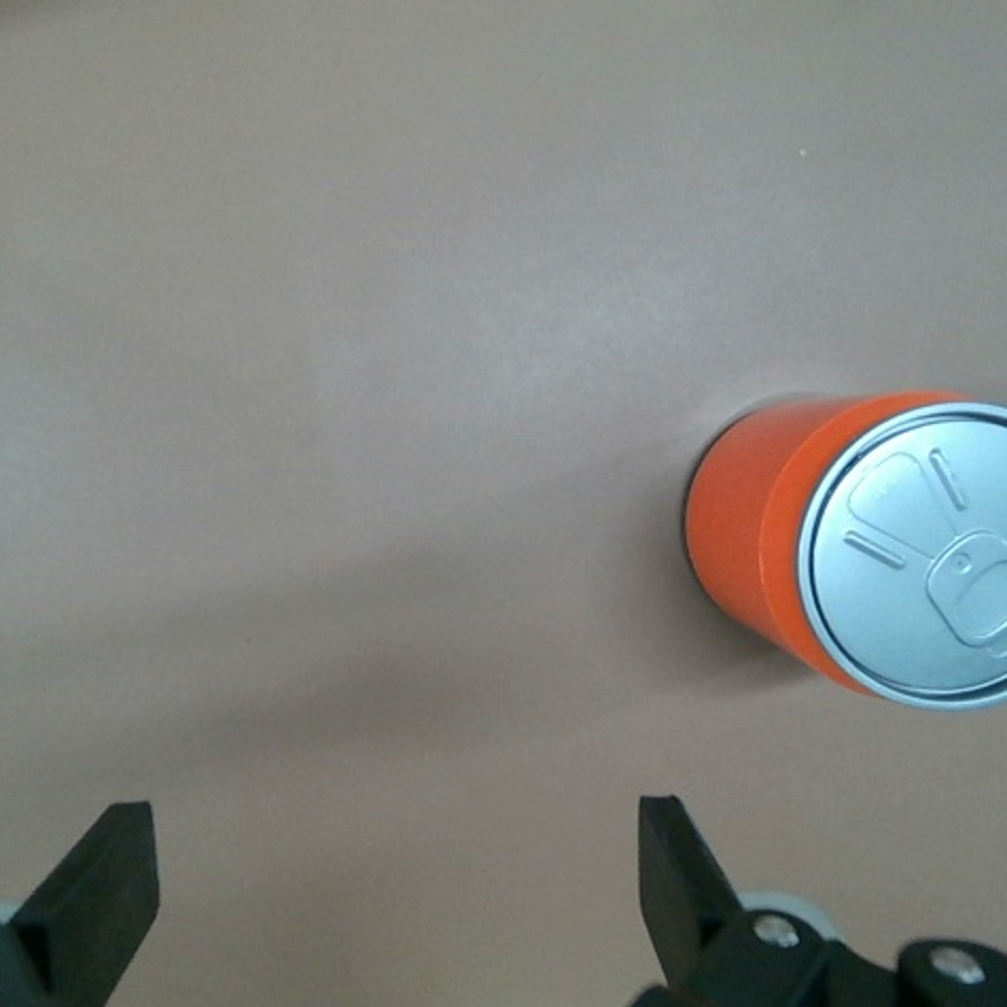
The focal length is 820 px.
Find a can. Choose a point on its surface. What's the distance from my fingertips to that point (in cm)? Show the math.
Where the fingertips would meet: at (398, 810), depth ≈ 16.4 cm
Can: at (910, 539), depth ≈ 43.1 cm
Forward = object depth - fingertip depth = 43.1 - 16.4 = 26.7 cm
Right of the fingertips ≈ 25.3 cm
Down from the fingertips ≈ -4.5 cm
Distance = √(forward² + right² + down²) = √(26.7² + 25.3² + (-4.5)²) = 37.1 cm
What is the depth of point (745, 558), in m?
0.501
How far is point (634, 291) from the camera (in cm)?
61.7
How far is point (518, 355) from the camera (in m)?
0.624
